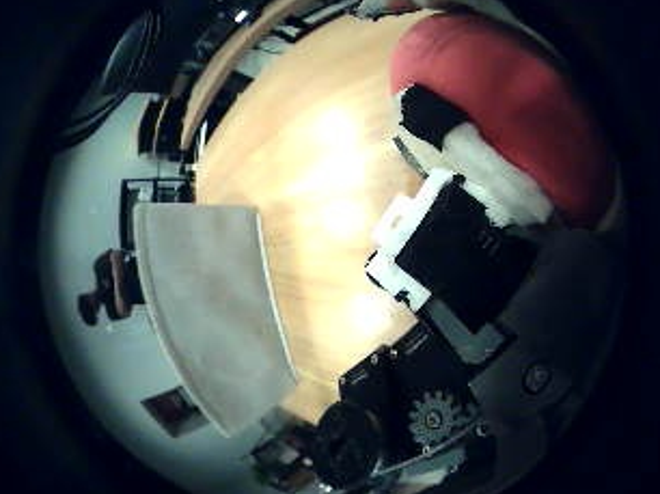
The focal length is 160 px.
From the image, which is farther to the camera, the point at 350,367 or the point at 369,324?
the point at 350,367

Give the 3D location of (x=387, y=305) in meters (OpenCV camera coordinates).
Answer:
(0.051, 0.052, 0.137)

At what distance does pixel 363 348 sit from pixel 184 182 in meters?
2.726

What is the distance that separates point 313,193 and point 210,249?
0.134 m

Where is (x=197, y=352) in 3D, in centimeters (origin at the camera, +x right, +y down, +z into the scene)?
(-14.6, 11.8, 12.7)

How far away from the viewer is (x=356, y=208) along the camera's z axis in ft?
0.461

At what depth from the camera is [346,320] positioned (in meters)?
0.164

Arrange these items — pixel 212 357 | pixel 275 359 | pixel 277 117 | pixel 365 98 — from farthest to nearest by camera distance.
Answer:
1. pixel 275 359
2. pixel 277 117
3. pixel 212 357
4. pixel 365 98

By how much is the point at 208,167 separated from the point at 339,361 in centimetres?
53.2

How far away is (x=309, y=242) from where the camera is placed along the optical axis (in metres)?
0.177

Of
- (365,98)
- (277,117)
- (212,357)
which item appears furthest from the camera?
(277,117)

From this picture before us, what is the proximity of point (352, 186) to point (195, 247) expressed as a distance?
0.578ft

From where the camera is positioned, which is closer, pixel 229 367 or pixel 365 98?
pixel 365 98

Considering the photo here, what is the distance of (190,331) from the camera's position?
127 mm

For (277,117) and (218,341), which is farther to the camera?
(277,117)

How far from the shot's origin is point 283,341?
231mm

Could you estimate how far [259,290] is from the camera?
21.1 centimetres

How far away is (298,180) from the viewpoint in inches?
6.85

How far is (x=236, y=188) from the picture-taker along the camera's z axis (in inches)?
10.26

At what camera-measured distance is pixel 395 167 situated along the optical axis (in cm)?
11.7

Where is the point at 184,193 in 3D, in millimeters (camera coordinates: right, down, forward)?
(-2047, -752, 1731)

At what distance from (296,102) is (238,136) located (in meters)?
0.159

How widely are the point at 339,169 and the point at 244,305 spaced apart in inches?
7.66
